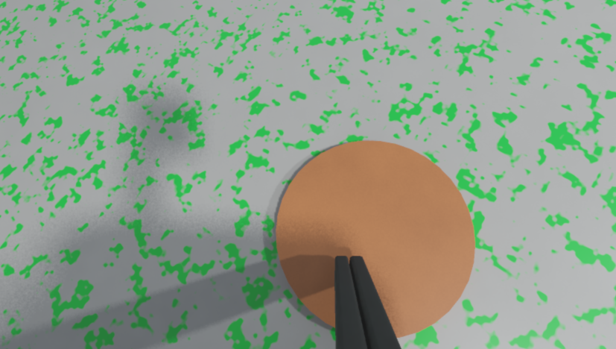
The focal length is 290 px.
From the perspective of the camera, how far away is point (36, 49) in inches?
8.48

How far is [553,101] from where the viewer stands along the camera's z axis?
159mm

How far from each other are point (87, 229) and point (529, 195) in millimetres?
240

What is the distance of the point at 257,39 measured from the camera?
0.644 ft

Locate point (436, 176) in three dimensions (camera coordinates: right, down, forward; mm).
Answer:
(67, 1, 149)

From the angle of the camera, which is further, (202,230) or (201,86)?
(201,86)

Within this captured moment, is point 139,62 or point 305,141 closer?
point 305,141

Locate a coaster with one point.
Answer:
[380,226]

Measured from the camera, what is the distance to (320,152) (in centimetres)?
16.4

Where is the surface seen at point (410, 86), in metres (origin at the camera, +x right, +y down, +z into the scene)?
(0.062, -0.053, 0.172)

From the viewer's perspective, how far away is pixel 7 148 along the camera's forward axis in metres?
0.189

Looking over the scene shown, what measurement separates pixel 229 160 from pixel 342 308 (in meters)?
0.106

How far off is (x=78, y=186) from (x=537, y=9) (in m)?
0.306

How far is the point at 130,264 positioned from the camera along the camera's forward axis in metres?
0.155

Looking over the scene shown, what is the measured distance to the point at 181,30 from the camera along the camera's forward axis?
20.6cm

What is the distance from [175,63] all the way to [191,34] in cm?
2.5

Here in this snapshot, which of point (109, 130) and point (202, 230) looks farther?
point (109, 130)

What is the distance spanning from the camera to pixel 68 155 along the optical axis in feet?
0.596
